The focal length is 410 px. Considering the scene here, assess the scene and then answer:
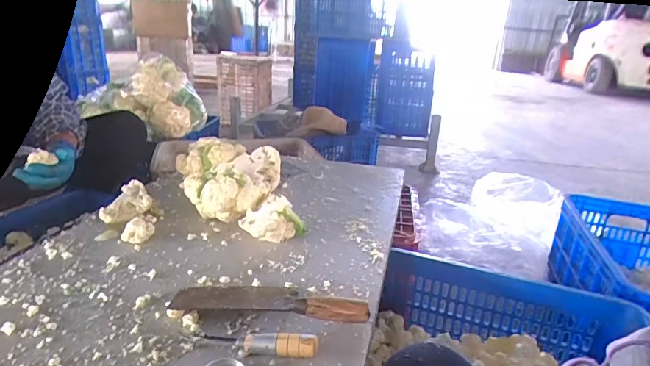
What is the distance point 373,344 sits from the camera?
2.437 feet

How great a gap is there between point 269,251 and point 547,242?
1049 millimetres

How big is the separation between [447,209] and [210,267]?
91.5cm

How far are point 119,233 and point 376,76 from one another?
1.622 meters

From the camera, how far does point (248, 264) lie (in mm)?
684

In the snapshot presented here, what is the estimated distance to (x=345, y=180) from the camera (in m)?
1.063

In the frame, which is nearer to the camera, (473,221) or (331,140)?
(473,221)

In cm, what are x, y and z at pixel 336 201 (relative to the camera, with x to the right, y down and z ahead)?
(2.6, 4.1, 93.9)

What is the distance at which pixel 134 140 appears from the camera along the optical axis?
128.6 cm

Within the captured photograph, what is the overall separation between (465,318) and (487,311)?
46 millimetres

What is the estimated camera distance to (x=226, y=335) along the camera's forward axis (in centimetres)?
52.8

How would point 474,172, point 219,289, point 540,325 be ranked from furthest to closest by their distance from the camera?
1. point 474,172
2. point 540,325
3. point 219,289

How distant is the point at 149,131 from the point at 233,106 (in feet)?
2.984

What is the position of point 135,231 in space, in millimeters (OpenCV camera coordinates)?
(-331, 86, 717)

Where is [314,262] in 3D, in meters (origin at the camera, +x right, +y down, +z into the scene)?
(-0.018, 0.134, 0.689)

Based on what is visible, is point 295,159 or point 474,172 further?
point 474,172

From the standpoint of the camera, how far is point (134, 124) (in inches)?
49.08

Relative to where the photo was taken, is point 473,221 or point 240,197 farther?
point 473,221

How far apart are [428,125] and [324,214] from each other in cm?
200.2

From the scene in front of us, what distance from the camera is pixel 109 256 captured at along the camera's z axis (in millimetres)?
678

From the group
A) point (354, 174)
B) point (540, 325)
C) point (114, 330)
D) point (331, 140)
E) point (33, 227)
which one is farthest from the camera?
point (331, 140)

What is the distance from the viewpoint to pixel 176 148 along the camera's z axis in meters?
1.351

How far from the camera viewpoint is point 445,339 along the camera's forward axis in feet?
2.568
